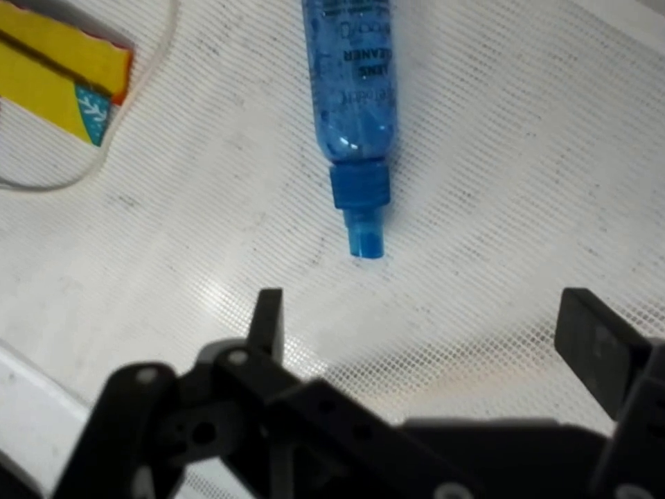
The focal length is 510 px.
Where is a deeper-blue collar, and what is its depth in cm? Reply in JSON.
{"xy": [360, 186], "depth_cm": 19.5}
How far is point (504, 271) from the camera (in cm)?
20.8
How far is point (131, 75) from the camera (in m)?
0.225
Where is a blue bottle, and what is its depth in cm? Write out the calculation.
Pixel: (353, 103)
Opposite edges: (316, 130), (396, 125)
Size in pixels = √((396 - 316)² + (130 - 125)²) = 80 px
Physical size ≈ 3.0 cm
Distance = focal length · physical size / size in pixels = 510 · 3.0 / 80 = 19.1 cm
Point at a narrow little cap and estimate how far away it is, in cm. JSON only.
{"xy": [364, 233], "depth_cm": 20.5}
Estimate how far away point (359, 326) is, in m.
0.229
